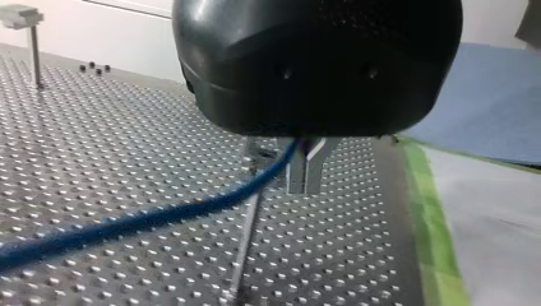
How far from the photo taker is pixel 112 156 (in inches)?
17.58

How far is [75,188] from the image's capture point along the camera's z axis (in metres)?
0.381

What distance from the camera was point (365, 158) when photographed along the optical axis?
22.50 inches

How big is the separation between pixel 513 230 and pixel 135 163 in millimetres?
467

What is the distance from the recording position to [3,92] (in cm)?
54.2

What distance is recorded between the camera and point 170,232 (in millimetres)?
349

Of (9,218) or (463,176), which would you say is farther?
(463,176)

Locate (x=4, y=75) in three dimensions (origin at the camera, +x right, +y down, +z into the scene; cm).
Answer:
(-41.5, -13.7, 59.4)

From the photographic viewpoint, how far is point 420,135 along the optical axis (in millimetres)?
725

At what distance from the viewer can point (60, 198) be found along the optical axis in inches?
14.28

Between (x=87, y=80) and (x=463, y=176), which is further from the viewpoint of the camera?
(x=87, y=80)

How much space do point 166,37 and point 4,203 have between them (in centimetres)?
89.2

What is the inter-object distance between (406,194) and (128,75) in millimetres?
517

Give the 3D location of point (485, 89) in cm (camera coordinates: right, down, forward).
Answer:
(46.8, -16.8, 86.6)

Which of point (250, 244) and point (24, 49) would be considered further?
point (24, 49)

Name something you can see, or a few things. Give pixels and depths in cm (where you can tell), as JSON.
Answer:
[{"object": "cable", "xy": [158, 216]}, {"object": "perforated table", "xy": [128, 147], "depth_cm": 47.2}]

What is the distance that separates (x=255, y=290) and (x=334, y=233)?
0.117m

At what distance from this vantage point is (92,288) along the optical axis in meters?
0.280
